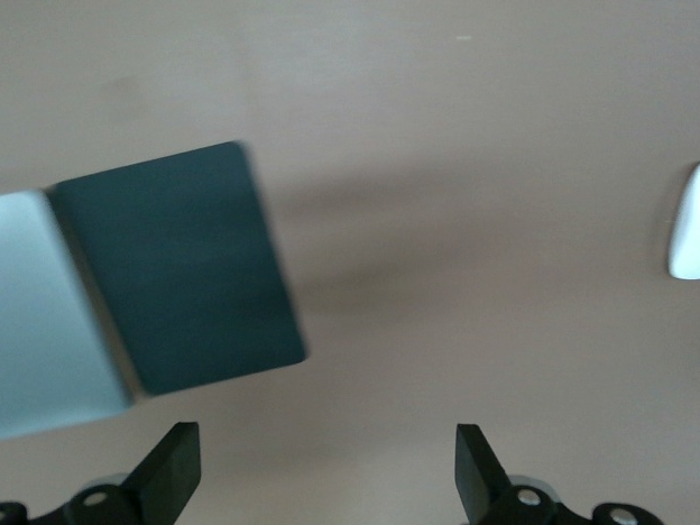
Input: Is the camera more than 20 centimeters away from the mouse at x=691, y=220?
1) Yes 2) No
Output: 1
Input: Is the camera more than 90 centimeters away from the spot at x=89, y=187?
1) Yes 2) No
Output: 2
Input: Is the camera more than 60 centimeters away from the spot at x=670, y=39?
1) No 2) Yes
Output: 1
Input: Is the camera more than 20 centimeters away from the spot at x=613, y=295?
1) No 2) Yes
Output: 2
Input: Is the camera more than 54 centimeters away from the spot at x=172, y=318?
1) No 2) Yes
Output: 1
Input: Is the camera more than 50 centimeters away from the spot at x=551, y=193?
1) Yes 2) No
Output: 2
